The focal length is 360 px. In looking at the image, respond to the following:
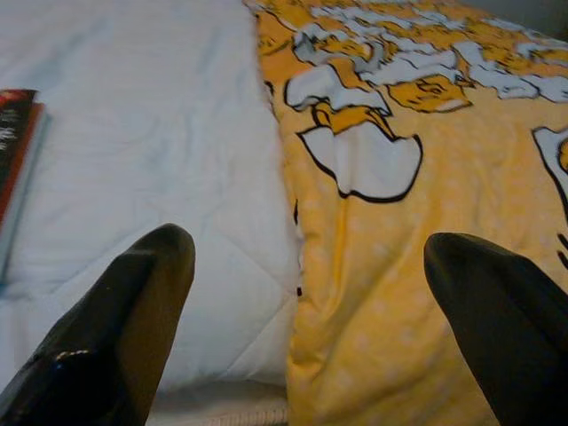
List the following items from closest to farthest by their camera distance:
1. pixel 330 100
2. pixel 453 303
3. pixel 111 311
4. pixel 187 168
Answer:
pixel 111 311, pixel 453 303, pixel 187 168, pixel 330 100

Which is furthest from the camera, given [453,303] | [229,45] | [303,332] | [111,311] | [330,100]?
[229,45]

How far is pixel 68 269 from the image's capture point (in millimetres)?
230

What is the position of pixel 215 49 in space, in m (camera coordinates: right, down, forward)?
(-0.103, -0.243, 0.531)

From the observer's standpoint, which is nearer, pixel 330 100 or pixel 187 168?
pixel 187 168

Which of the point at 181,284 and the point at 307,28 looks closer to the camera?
the point at 181,284

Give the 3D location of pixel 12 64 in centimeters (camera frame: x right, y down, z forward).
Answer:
(-31.1, -17.0, 41.0)

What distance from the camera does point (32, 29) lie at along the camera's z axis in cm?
50.6

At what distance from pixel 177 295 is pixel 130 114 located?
1.059 ft

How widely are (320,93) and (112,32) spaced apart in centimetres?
35.2

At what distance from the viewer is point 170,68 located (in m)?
0.460

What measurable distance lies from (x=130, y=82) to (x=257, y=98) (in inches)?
5.91

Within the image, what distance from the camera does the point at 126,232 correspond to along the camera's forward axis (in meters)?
0.251

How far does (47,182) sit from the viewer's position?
0.273m

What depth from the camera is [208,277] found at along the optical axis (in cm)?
24.1

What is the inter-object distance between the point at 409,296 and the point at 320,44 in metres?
0.453

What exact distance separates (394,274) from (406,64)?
403mm

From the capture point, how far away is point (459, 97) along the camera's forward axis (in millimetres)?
445

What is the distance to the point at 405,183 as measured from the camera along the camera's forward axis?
29.9cm

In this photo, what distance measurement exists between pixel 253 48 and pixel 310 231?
15.66 inches

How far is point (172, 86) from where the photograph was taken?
420mm

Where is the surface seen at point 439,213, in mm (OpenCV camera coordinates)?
(121, 1, 279)

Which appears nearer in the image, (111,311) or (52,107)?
(111,311)
